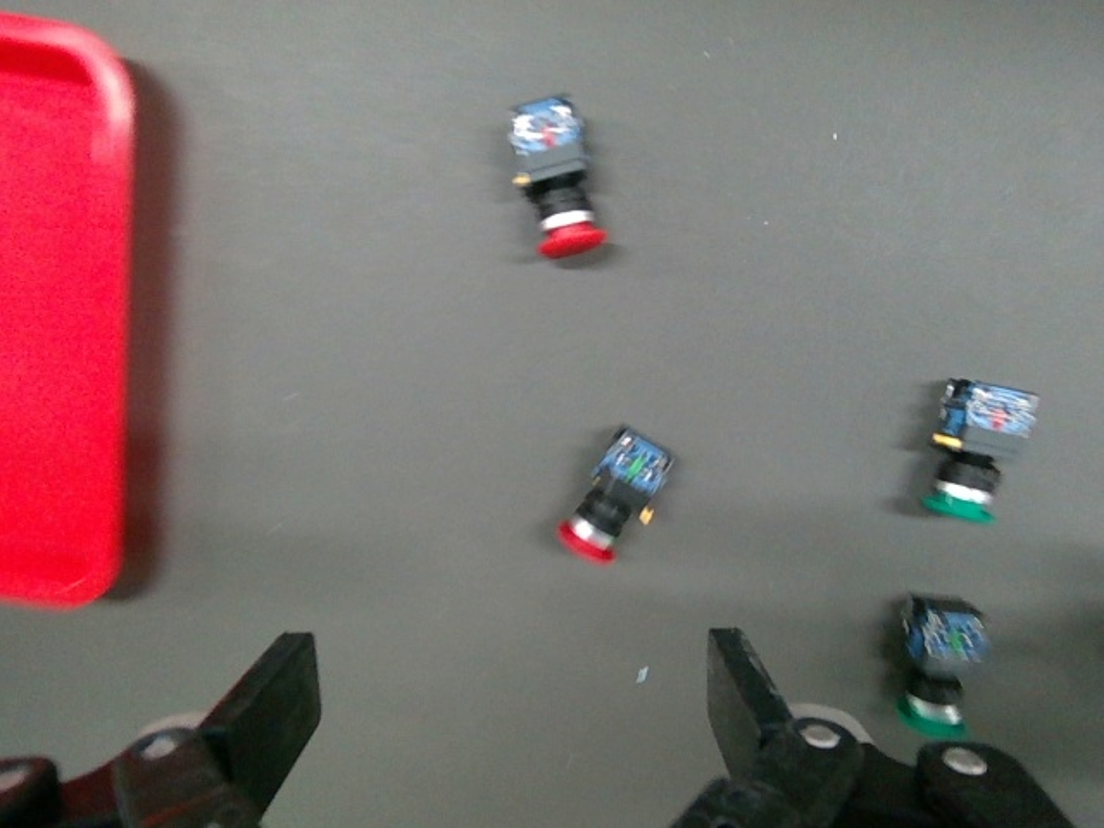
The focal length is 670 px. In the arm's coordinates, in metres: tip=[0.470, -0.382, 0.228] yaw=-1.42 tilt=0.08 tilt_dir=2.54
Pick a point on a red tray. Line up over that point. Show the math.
Red tray: at (66, 99)
Going straight down, the gripper lands at: (560, 468)
Error right in the picture ≈ -0.277 m
Error up in the picture ≈ 0.219 m
Picture right, in the arm's axes = (cos(yaw), sin(yaw)) = (cos(-1.42), sin(-1.42)) = (0.150, -0.989)
Picture up, in the arm's axes = (-sin(yaw), cos(yaw)) = (0.989, 0.150)
Move = error right × picture right + error up × picture up = -0.277 × (0.150, -0.989) + 0.219 × (0.989, 0.150) = (0.175, 0.307) m
Goal = tip + move = (0.470, -0.382) + (0.175, 0.307) = (0.645, -0.075) m
Distance to move = √(0.175² + 0.307²) = 0.353 m
Lined up already (within 0.02 m)? 0.353 ≥ 0.02, so no
